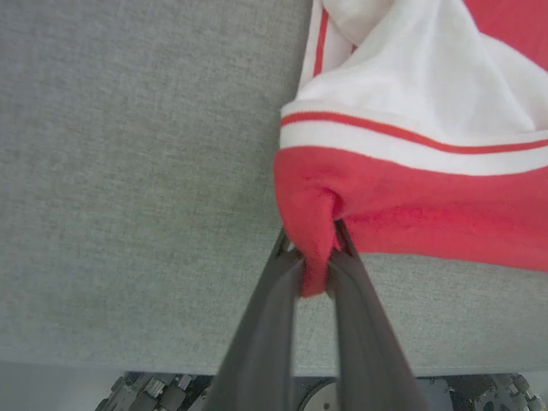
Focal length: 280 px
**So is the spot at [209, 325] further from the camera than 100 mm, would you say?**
yep

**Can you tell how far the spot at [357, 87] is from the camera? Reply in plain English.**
About 98 mm from the camera.

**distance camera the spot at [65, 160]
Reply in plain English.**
Estimated at 112 mm.

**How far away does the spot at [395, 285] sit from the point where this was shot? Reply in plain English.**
The depth is 140 mm.

